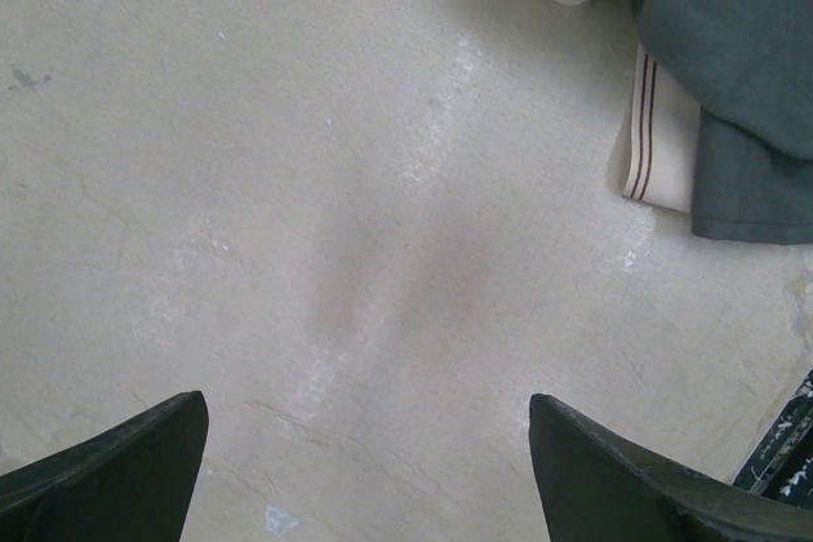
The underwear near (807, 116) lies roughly 20 cm from the fingertips.
